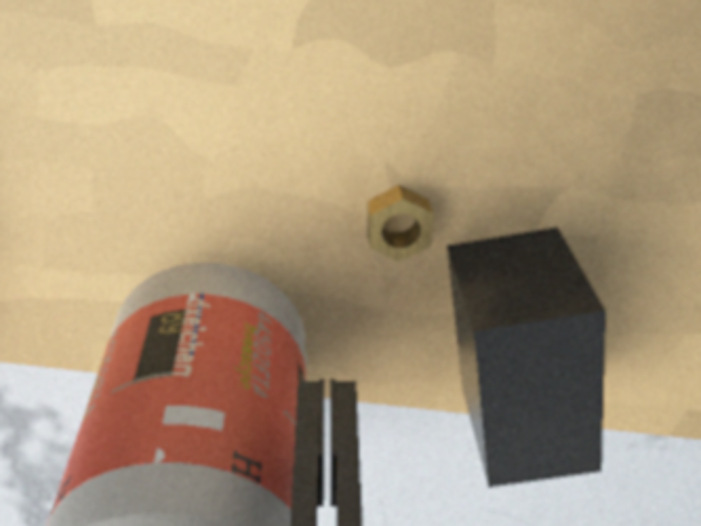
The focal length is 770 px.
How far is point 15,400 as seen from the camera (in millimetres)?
232

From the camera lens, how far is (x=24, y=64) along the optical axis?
17.5 cm

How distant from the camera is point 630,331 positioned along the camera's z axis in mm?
227

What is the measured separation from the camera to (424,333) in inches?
8.81

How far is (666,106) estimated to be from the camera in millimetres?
190

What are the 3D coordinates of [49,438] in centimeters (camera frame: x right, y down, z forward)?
(-9.6, 5.6, 24.1)

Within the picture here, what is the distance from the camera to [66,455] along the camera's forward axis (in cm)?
24.6

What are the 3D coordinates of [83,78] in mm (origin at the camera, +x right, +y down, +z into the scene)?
(-63, -43, 178)

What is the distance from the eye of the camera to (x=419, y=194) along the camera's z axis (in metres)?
0.199

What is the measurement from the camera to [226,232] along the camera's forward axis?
20.2 centimetres
